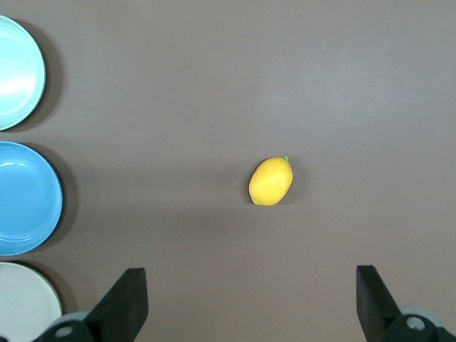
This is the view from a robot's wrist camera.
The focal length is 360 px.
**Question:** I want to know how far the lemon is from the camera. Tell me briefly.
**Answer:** It's 0.568m away.

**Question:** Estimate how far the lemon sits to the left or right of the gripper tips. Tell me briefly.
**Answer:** 0.006m right to line up with the lemon.

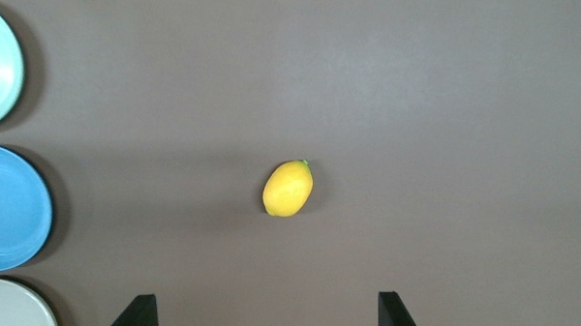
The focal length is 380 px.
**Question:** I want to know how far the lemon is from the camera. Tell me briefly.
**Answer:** It's 0.520m away.

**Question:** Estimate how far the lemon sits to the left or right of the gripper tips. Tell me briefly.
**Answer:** 0.006m right to line up with the lemon.

